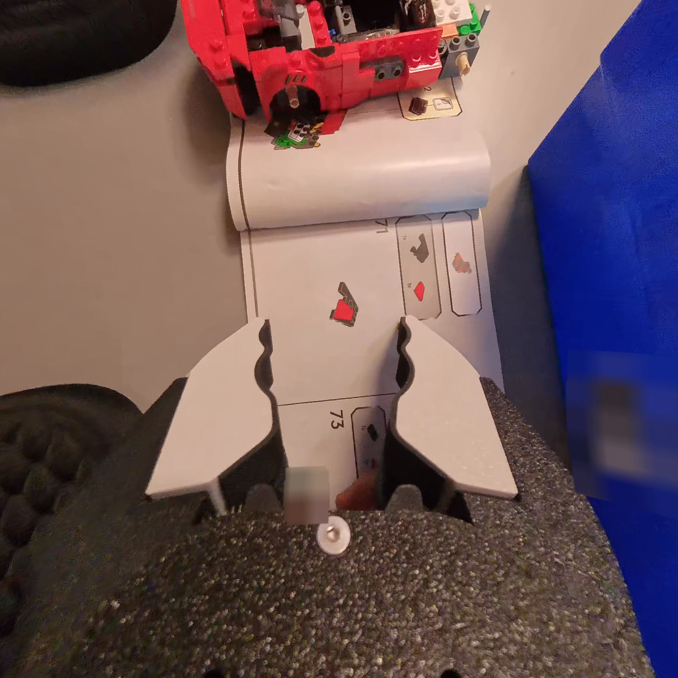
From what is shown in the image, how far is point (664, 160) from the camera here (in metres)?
0.08

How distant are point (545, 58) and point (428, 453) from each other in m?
0.22

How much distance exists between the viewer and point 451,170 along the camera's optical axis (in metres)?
0.14

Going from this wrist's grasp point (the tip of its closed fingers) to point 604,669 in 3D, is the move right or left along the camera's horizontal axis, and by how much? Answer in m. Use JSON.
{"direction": "right", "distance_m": 0.037}

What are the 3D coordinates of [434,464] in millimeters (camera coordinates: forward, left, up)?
(66, -22, -29)

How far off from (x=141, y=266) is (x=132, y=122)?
3.19 inches

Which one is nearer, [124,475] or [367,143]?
[124,475]

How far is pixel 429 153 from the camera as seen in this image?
0.468 feet

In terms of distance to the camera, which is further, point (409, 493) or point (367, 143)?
point (367, 143)

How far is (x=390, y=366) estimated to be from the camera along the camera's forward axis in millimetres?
145

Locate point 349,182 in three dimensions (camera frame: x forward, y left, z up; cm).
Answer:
(14.1, -0.5, 7.8)

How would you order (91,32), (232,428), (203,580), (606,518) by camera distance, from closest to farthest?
(203,580)
(232,428)
(606,518)
(91,32)

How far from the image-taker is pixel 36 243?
0.15 meters

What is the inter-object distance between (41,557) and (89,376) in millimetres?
77

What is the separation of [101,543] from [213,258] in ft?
0.42

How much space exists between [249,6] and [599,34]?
0.623ft

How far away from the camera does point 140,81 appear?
0.515ft

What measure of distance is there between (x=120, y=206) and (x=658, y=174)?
0.727ft

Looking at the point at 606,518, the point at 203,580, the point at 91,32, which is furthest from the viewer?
the point at 91,32

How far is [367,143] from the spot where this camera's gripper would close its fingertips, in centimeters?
9.3

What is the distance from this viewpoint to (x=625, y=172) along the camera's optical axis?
0.305 ft

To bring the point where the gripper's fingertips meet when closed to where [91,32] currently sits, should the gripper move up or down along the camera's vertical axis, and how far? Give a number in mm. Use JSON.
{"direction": "up", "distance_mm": 146}

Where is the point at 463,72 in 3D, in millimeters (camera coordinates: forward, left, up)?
(144, -63, 135)

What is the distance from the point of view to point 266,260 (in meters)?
0.15

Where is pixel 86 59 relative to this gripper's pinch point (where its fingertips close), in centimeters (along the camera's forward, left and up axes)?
(0.4, 13.0, 13.7)

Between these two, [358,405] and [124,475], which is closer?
[124,475]

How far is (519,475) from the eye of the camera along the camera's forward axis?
64 millimetres
